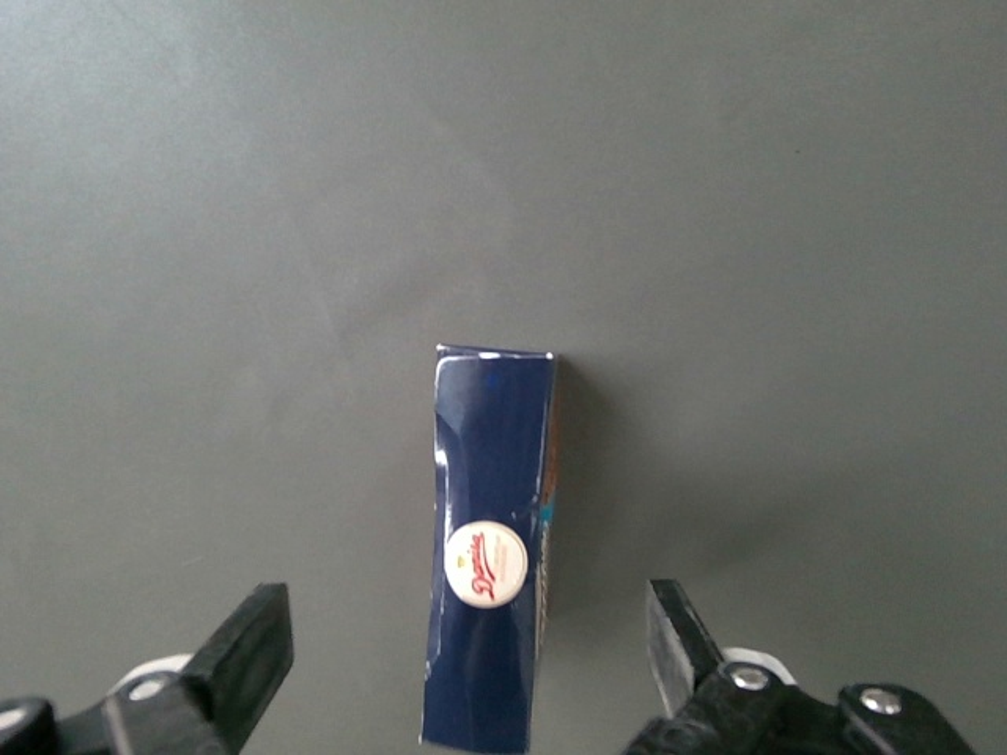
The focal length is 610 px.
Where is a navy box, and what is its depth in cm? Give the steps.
Position in the image: (494, 397)
Opposite edges: (434, 548), (546, 552)
Span in pixels = sqrt((546 - 434)^2 + (552 - 548)^2) = 112 px
Actual span ≈ 3.8 cm
Depth = focal length * actual span / span in pixels = 610 * 3.8 / 112 = 20.7 cm
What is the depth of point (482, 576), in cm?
20.3
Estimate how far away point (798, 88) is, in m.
0.305
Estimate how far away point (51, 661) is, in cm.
36.8
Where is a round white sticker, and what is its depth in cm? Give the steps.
Position in the image: (483, 554)
Opposite edges: (485, 521), (485, 607)
Span in pixels = 607 - 521 = 86 px
Actual span ≈ 2.9 cm
Depth = focal length * actual span / span in pixels = 610 * 2.9 / 86 = 20.6 cm
